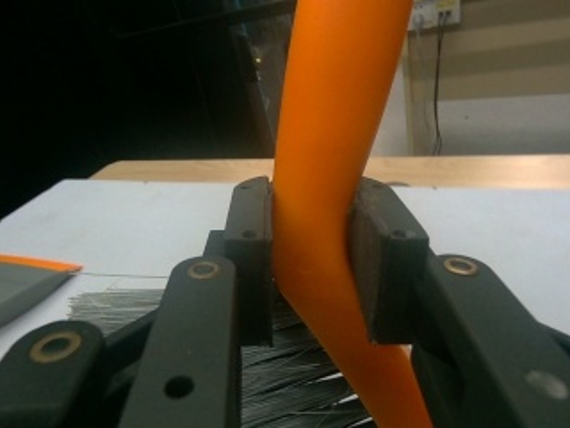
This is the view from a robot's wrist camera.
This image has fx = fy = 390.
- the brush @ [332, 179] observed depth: 8.8 cm.
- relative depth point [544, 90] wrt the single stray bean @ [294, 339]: Not in frame.
